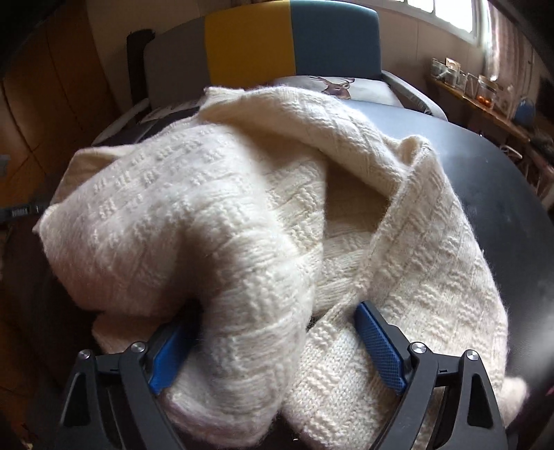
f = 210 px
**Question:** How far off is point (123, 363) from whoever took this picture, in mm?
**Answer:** roughly 54 mm

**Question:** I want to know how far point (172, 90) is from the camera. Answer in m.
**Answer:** roughly 0.782 m

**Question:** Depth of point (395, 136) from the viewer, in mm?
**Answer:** roughly 259 mm

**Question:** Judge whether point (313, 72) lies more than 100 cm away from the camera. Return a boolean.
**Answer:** false

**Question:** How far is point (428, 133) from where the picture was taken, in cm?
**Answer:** roughly 27.2 cm

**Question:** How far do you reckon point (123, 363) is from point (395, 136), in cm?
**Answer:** roughly 37.2 cm

